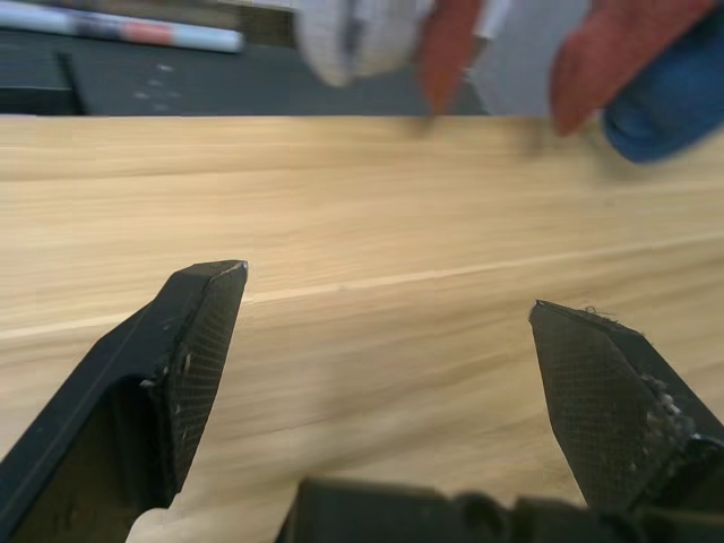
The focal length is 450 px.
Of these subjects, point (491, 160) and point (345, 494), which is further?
point (491, 160)

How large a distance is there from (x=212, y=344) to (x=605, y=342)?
69mm

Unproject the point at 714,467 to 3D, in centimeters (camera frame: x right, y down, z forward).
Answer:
(4.9, 2.7, 6.0)

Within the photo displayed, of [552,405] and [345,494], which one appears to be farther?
[552,405]

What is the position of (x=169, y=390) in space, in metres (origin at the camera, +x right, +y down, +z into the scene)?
(-0.026, 0.017, 0.062)

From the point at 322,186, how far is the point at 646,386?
0.244 meters

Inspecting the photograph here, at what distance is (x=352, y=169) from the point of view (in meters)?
0.303

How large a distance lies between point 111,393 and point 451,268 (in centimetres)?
24.2

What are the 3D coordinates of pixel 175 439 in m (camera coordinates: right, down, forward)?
(-0.027, 0.025, 0.067)

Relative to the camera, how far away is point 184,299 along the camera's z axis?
73 mm

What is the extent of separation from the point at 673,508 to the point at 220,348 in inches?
3.04

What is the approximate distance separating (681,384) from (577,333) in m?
0.021

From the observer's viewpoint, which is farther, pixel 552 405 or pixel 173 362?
pixel 552 405

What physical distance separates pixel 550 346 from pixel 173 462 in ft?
0.257

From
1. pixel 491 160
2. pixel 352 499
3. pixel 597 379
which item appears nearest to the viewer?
pixel 352 499

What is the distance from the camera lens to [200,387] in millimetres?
75

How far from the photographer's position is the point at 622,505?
7.0 cm

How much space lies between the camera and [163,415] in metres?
0.062

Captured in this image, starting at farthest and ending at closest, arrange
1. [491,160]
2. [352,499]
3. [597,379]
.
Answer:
[491,160] → [597,379] → [352,499]

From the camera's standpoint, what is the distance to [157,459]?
0.216 feet

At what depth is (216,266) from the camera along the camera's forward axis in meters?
0.093

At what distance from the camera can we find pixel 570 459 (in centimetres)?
8.6

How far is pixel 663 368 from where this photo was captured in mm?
70
